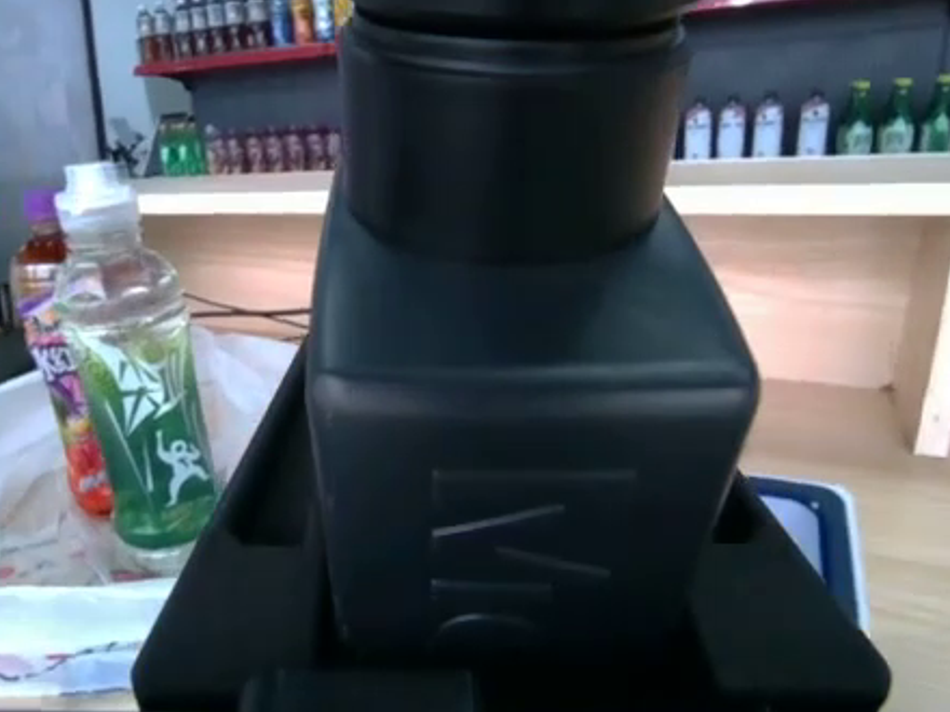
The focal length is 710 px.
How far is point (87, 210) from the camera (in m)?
0.36
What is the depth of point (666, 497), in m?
0.06
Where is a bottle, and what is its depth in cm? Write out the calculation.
Pixel: (121, 307)
Edge pixels: (82, 380), (190, 352)
Size in pixels = √((190 - 82)² + (380 - 352)²) = 112 px
Actual size ≈ 5.9 cm
Distance from the camera = focal length · actual size / size in pixels = 710 · 5.9 / 112 = 37.4 cm
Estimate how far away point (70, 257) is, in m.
0.37
